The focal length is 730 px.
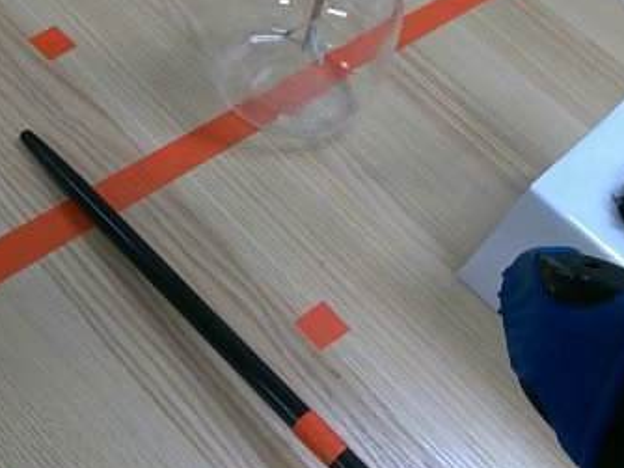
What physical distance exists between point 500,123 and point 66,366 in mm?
294

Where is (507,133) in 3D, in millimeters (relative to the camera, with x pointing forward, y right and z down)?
(452, 118, -61)

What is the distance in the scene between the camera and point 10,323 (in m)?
0.305

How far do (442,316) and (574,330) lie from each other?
27.0 cm

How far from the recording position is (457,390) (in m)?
0.345

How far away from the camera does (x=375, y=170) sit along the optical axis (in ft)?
1.336

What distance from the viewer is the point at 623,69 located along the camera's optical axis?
51.8cm

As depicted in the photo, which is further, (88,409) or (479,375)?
(479,375)

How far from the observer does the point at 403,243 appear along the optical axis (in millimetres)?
385

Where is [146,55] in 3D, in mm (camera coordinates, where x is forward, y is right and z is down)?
(410, -94, -101)

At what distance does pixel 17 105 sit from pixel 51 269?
0.099m

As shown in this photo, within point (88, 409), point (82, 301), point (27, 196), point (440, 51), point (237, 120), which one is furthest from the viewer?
point (440, 51)

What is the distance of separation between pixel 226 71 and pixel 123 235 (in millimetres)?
112

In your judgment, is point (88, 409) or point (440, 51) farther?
point (440, 51)

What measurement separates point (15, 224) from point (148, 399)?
105 millimetres

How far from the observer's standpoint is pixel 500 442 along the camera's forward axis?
0.336 m

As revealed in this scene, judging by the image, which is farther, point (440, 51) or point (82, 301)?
point (440, 51)

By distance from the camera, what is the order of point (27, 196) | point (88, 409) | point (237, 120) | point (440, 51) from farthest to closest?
point (440, 51) → point (237, 120) → point (27, 196) → point (88, 409)

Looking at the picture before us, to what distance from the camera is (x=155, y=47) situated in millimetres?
415

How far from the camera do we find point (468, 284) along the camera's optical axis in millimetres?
378

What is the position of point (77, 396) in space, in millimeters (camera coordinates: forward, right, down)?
(296, -97, 67)

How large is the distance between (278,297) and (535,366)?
24.5cm

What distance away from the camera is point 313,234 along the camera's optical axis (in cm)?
37.3
